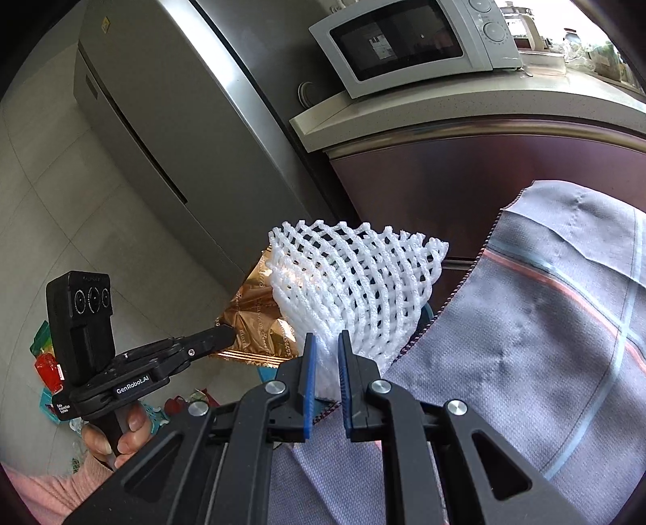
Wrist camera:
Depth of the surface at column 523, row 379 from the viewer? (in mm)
99 mm or so.
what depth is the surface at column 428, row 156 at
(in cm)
That's 37.2 cm.
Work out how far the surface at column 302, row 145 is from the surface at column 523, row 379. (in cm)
It comes to 54.7 cm.
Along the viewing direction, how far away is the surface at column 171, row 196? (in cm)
I'd estimate 77.8 cm.
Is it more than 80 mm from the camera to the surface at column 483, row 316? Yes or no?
yes
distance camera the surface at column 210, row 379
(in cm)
Roughly 139.3 cm from the viewpoint.
